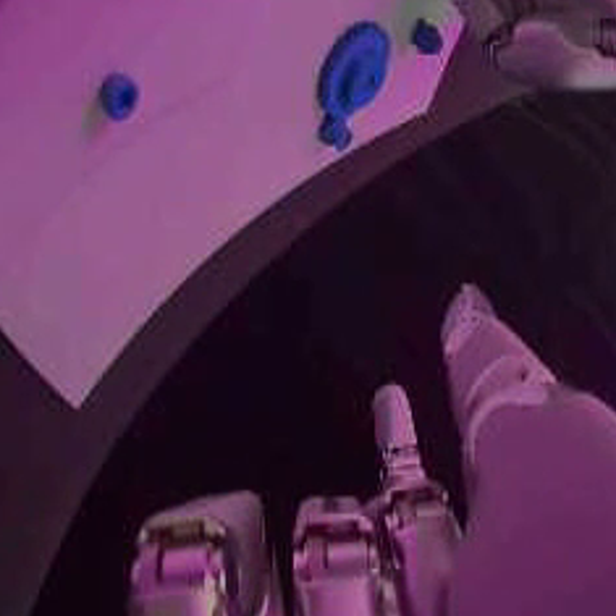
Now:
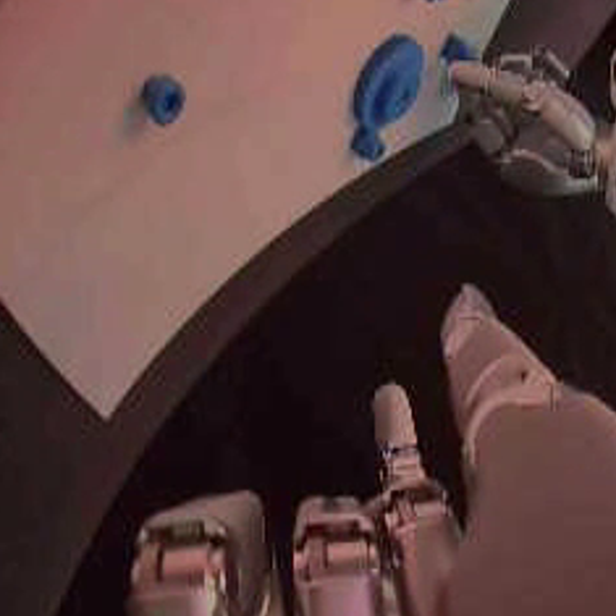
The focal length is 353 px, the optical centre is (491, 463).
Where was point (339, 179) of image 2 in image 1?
[307, 168]
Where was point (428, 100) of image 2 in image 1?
[398, 86]
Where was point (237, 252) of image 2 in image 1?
[203, 243]
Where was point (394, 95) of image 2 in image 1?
[360, 82]
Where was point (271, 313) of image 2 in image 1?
[242, 303]
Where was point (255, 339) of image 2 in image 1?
[226, 329]
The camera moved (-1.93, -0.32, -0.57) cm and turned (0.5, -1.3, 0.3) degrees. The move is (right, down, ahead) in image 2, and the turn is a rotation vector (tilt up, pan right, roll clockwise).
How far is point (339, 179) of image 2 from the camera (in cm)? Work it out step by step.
In image 1: (307, 168)
Lens distortion: too large to triangulate
Estimated depth ≈ 22.9 cm
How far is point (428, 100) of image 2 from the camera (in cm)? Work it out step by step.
In image 1: (398, 86)
Lens distortion: too large to triangulate
Estimated depth ≈ 25.0 cm
